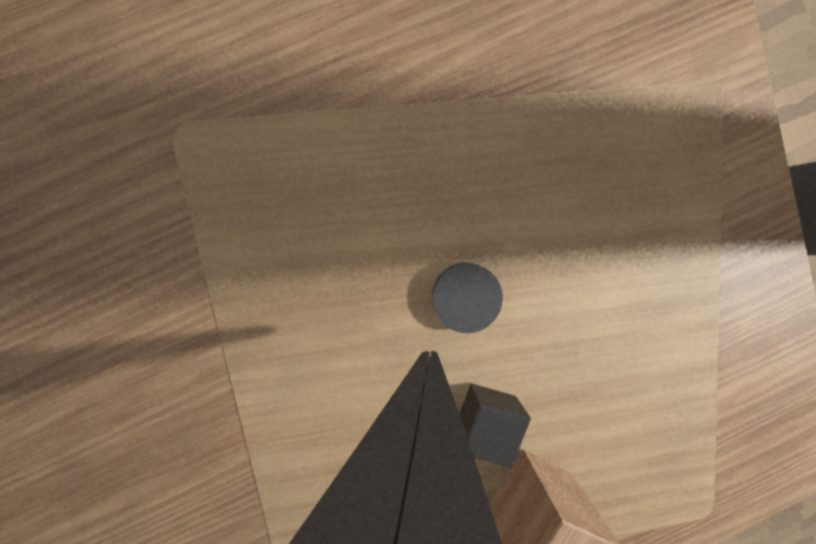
Compute the distance between the fingertips and the cap seen at column 466, row 297. Tell me briefly. Answer: Approximately 0.06 m.
how far forward along the gripper's pointing direction is the cube seen at column 493, row 424 relative to the finger tips
Tell me briefly. Answer: 0.03 m or so.
From the wrist camera view, is the cube seen at column 493, row 424 on the gripper's left side? Answer: Nope
to point at the point at column 217, row 89 how must the gripper move in left right and up down
Tell me briefly. Answer: Approximately 0.11 m to the left and 0.11 m up.
From the fingertips, how would one move along the gripper's axes to arrive at the point at column 357, row 267? Answer in a sentence. Answer: Move 0.04 m to the left, 0.02 m up and 0.06 m forward.
